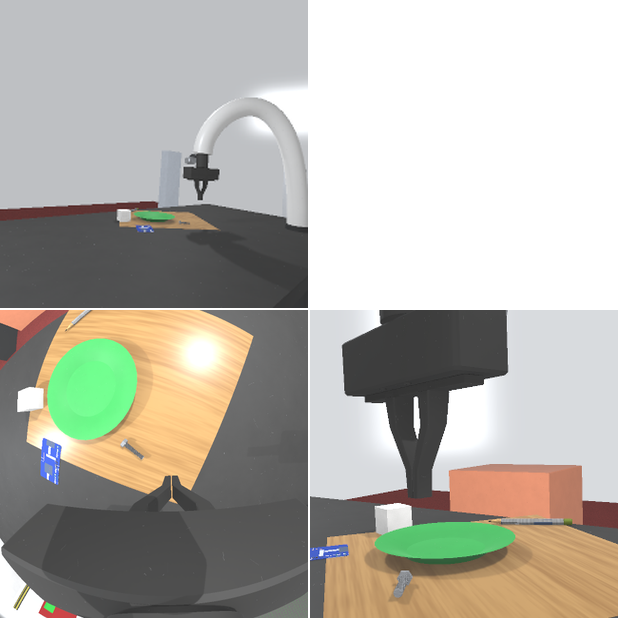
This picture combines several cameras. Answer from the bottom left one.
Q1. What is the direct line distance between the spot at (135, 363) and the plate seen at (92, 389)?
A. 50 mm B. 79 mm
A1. B.

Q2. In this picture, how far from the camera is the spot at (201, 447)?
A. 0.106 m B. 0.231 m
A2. B.

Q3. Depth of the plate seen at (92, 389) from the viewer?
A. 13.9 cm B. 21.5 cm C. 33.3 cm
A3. B.

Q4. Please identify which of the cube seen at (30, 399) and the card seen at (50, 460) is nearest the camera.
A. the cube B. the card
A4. A.

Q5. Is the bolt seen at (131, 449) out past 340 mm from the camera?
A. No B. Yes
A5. A.

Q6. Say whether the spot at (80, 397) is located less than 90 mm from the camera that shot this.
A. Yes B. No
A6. B.

